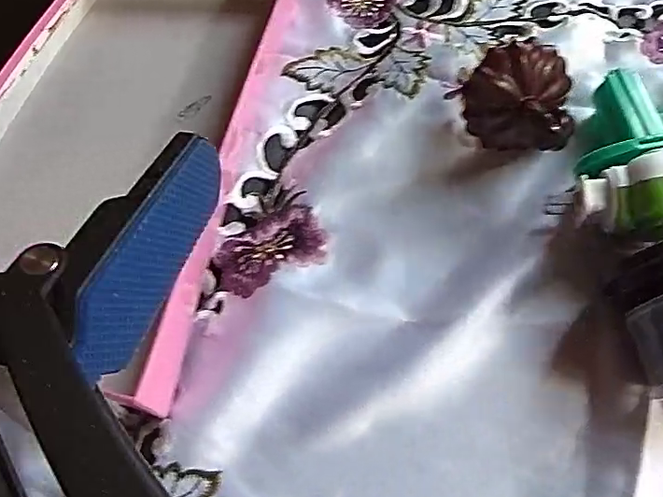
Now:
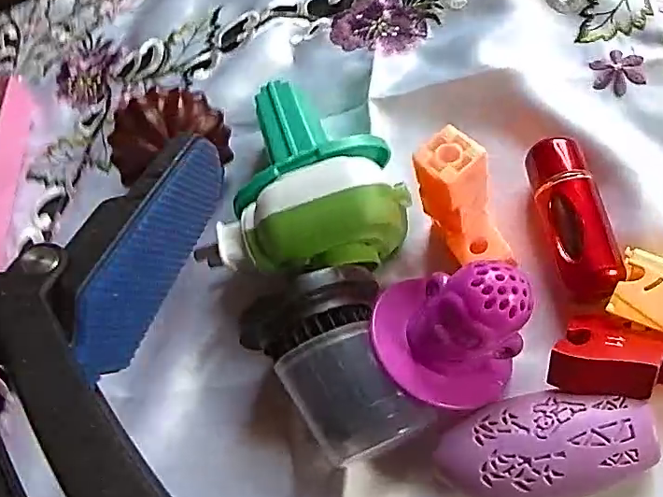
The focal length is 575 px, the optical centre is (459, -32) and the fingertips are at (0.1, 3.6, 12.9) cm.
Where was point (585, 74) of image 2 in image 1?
out of view
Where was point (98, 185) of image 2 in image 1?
[398, 106]
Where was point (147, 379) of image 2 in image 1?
[447, 308]
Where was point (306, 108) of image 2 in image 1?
[651, 99]
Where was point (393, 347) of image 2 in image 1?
out of view
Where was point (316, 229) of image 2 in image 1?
out of view
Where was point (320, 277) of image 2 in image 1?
out of view
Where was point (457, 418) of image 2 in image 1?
out of view
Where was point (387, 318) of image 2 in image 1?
out of view
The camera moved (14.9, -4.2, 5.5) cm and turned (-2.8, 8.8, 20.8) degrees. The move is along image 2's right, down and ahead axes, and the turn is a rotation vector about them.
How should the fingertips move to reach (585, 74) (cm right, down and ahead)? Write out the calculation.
Match in image 1: out of view, so can't triangulate
Depth ≈ 28.2 cm
Right of the camera ≈ 6.4 cm
Down from the camera ≈ 5.3 cm
From the fingertips = (right, down, depth) − fingertips = (6.4, 5.3, 28.2) − (0.1, 3.6, 12.9) = (6.3, 1.7, 15.3) cm
Between the fingers? no
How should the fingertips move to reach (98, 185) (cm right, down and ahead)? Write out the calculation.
Match in image 1: (398, 106)
Lens distortion: too large to triangulate
Depth ≈ 26.1 cm
Right of the camera ≈ -20.4 cm
Down from the camera ≈ 12.3 cm
From the fingertips = (right, down, depth) − fingertips = (-20.4, 12.3, 26.1) − (0.1, 3.6, 12.9) = (-20.5, 8.7, 13.2) cm
Between the fingers? no
